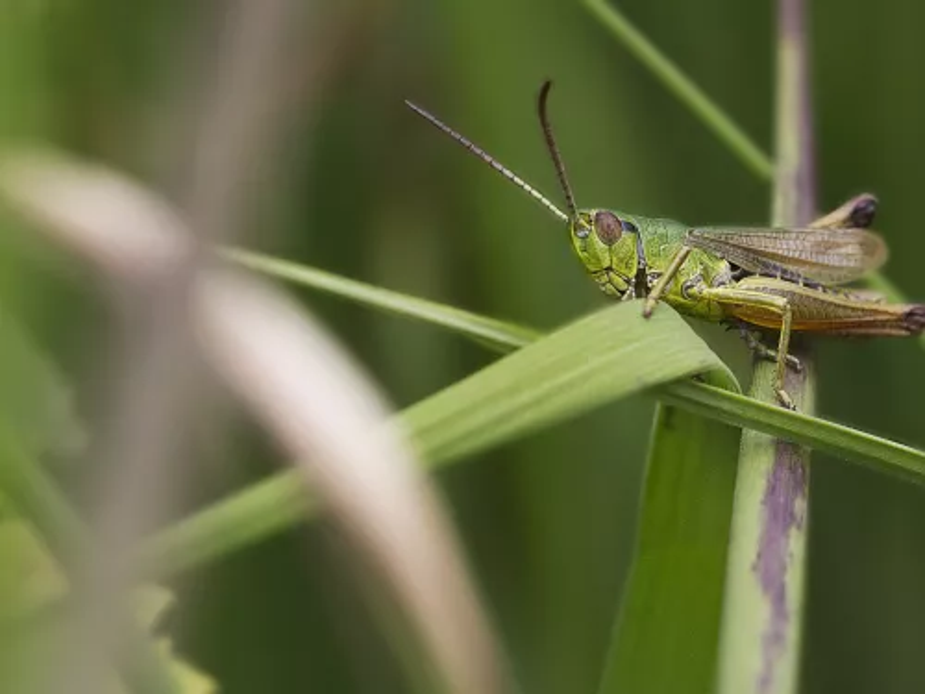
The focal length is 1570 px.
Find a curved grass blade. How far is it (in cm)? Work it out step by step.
Position in the image: (478, 415)
Opposite edges: (150, 554), (689, 332)
Apparent size = √((689 − 150)² + (554 − 332)²) = 583 px
Actual size ≈ 2.9 cm
Distance from the camera = focal length × actual size ÷ apparent size = 1570 × 2.9 ÷ 583 = 7.8 cm
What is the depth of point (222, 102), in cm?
6.3
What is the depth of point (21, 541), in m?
0.076
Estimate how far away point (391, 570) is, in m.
0.066
